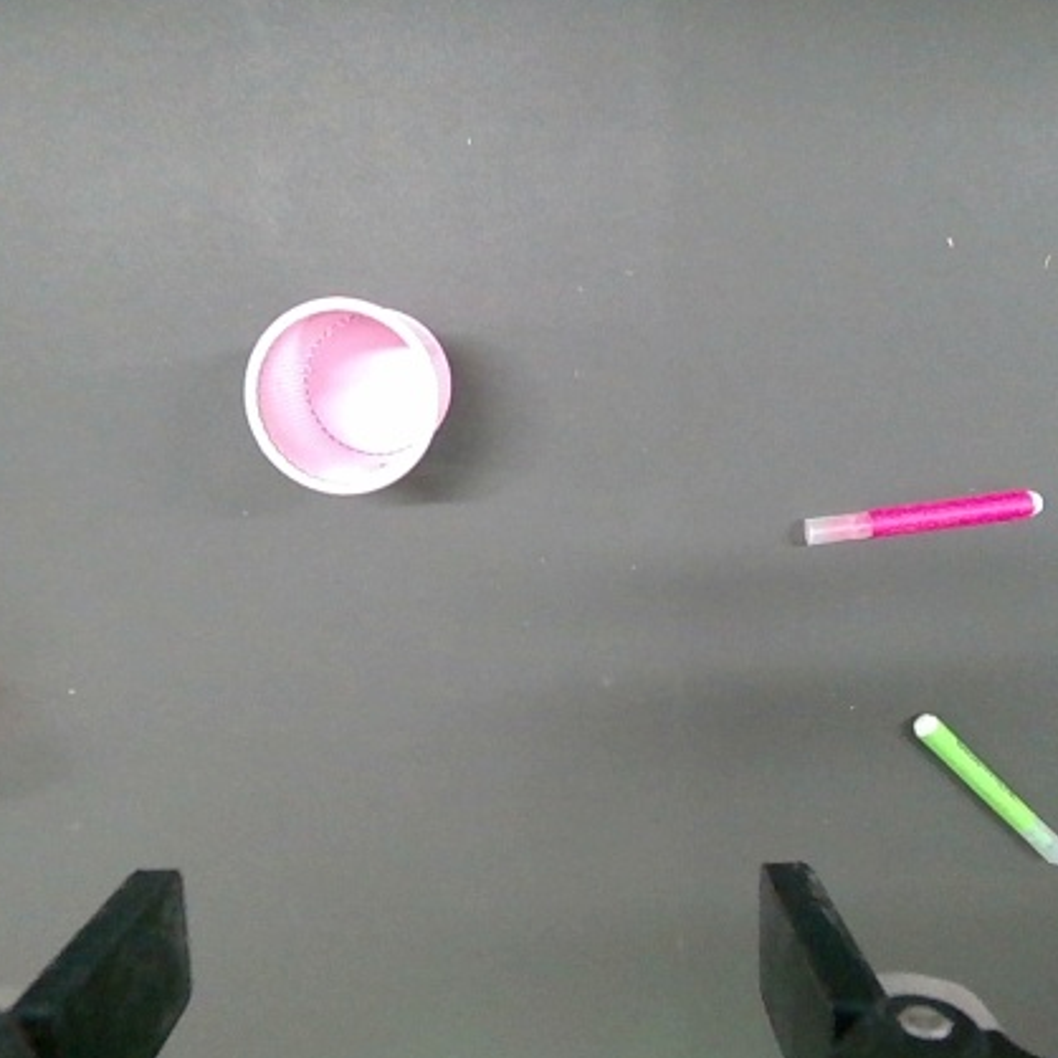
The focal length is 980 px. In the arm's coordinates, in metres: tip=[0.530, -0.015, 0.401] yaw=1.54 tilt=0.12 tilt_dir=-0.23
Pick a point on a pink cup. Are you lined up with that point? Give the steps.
Pink cup: at (348, 383)
Where the gripper would land: (537, 523)
Offset right in the picture ≈ -0.104 m
Offset up in the picture ≈ 0.082 m
Picture right, in the arm's axes = (cos(yaw), sin(yaw)) = (cos(1.54), sin(1.54)) = (0.031, 1.000)
Picture up, in the arm's axes = (-sin(yaw), cos(yaw)) = (-1.000, 0.031)
Move = offset right × picture right + offset up × picture up = -0.104 × (0.031, 1.000) + 0.082 × (-1.000, 0.031) = (-0.085, -0.101) m
New position = tip + move = (0.530, -0.015) + (-0.085, -0.101) = (0.445, -0.116) m
Distance to move = √((-0.085)² + (-0.101)²) = 0.132 m
Lined up (within 0.02 m)? 0.132 ≥ 0.02, so no
